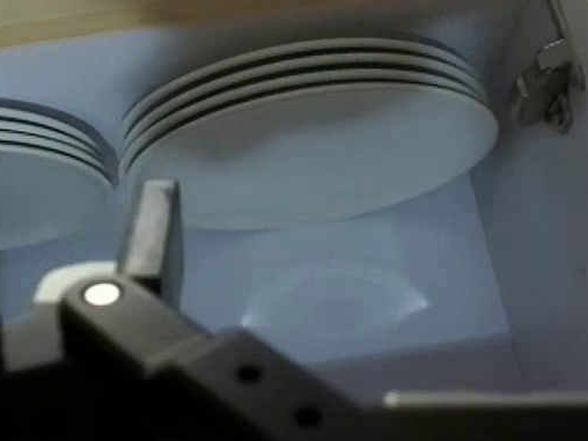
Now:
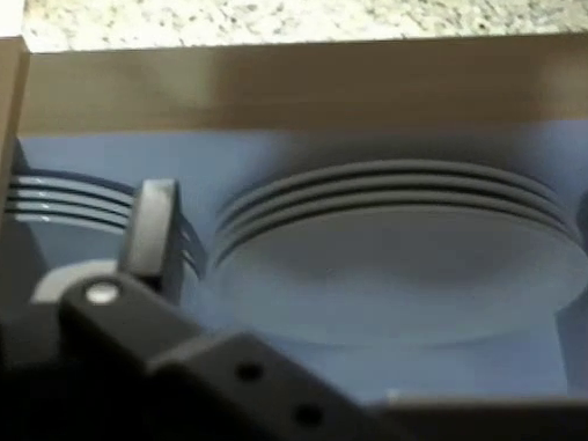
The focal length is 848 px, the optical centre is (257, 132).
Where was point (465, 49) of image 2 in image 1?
out of view
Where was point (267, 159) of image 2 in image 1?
[168, 56]
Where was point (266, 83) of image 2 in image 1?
out of view
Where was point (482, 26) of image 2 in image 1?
out of view
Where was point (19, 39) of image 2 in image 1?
out of view
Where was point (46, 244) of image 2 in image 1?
out of view
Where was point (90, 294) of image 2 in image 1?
on the gripper
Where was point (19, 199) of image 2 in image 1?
out of view
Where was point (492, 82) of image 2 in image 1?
out of view
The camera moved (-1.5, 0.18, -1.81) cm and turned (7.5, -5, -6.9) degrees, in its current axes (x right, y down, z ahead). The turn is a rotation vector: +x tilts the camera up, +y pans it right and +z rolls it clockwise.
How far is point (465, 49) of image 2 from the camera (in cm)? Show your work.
Match in image 1: out of view, so can't triangulate
Depth by eye ≈ 53.3 cm
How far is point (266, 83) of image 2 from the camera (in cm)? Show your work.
Match in image 1: out of view, so can't triangulate
Depth by eye ≈ 53.1 cm
